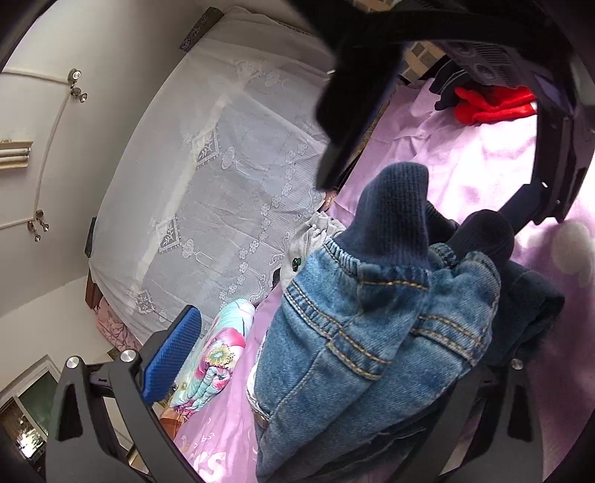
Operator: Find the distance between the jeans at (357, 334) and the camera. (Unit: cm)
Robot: About 6.4 centimeters
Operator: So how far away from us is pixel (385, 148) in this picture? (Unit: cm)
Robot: About 61.1 centimeters
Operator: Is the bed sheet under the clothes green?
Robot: No, the sheet under the clothes is pinkish-purple.
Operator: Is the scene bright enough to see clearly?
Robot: Yes, the scene is lit well enough to make out the clothes, the sheet and the curtain.
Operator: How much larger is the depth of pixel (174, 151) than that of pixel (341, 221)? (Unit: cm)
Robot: About 26.5 centimeters
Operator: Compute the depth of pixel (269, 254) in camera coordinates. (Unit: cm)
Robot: About 96.6 centimeters
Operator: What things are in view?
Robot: There are blue denim clothes, a pinkish-purple bed sheet, a sheer white curtain, a floral item, a red cloth and black gripper parts.
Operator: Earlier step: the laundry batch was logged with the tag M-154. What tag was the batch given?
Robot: The laundry batch was given the tag M-154.
